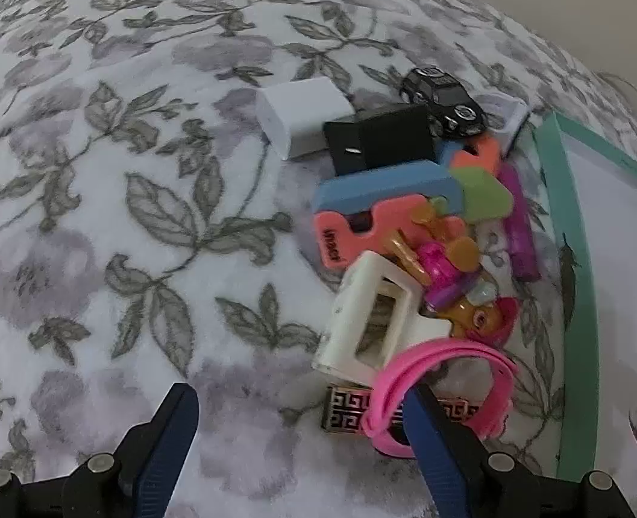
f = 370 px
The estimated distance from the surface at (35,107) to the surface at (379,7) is 30.2 cm.
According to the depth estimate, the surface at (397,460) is 15.0 cm from the camera.
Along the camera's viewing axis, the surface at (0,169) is 16.9 cm out.
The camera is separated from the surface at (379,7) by 28.7 cm.
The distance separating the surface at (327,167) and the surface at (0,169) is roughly 21.1 cm.
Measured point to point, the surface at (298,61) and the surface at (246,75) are 3.9 cm apart.
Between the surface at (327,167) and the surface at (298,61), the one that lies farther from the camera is the surface at (298,61).
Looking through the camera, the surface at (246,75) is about 22.2 cm away.
